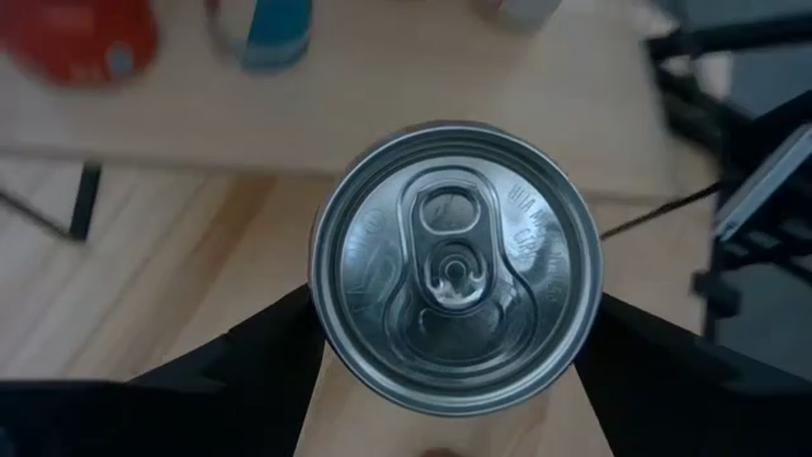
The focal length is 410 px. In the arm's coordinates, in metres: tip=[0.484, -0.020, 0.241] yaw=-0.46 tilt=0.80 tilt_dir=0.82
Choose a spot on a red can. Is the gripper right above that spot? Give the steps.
Red can: pixel (83, 42)
Spot straight below the gripper: (446, 304)
Offset right in the picture ≈ -0.133 m
Offset up in the picture ≈ 0.111 m
Picture right, in the arm's axes = (cos(yaw), sin(yaw)) = (cos(-0.46), sin(-0.46)) = (0.896, -0.444)
Picture up, in the arm's axes = (-sin(yaw), cos(yaw)) = (0.444, 0.896)
Move = offset right * picture right + offset up * picture up = -0.133 * (0.896, -0.444) + 0.111 * (0.444, 0.896) = (-0.070, 0.159) m
New position = tip + move = (0.484, -0.020) + (-0.070, 0.159) = (0.414, 0.139) m
Length of the move = sqrt((-0.070)^2 + 0.159^2) = 0.174 m
Lined up (within 0.02 m)? 0.174 >= 0.02, so no
